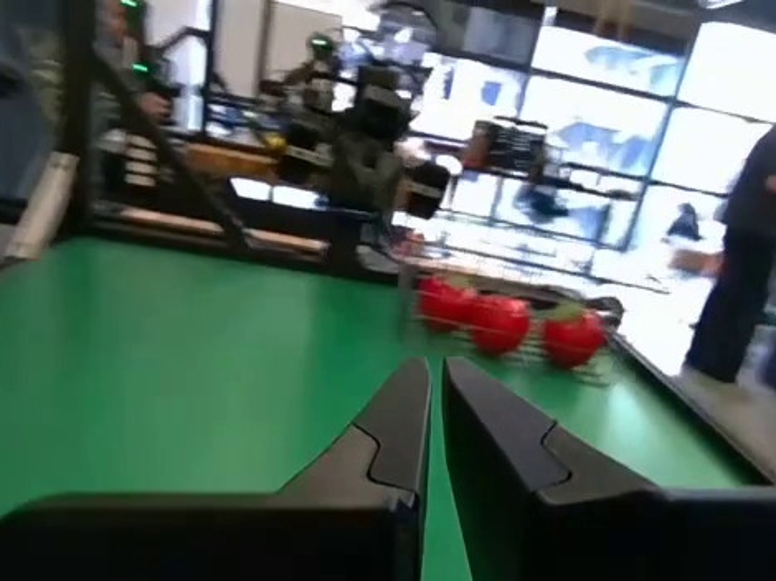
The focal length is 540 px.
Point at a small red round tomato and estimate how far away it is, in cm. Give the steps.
Position in the image: (572, 332)
Endpoints: (545, 348), (603, 331)
Size in pixels = √((603 − 545)² + (348 − 331)²) = 60 px
Real size ≈ 6.7 cm
Depth = focal length × real size / size in pixels = 540 × 6.7 / 60 = 60.3 cm
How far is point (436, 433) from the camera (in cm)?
43.7
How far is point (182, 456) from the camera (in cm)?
36.1
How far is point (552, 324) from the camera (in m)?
0.615
